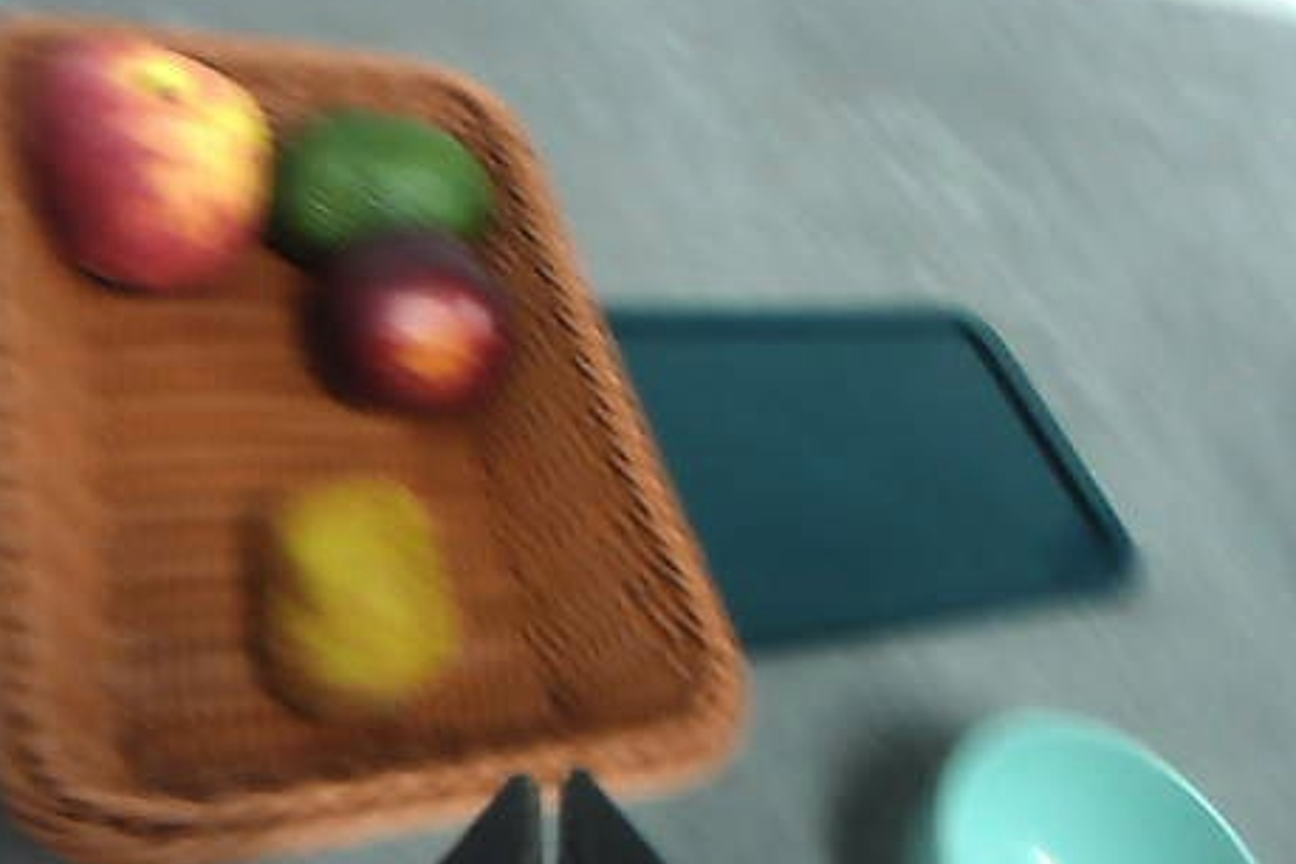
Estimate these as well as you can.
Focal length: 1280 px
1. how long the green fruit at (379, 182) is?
7.3 centimetres
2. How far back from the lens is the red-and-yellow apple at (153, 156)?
39.0 centimetres
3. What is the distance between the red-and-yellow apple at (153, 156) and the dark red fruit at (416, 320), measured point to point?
9.2 centimetres
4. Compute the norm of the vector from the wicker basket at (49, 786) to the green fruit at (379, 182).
23.8 centimetres
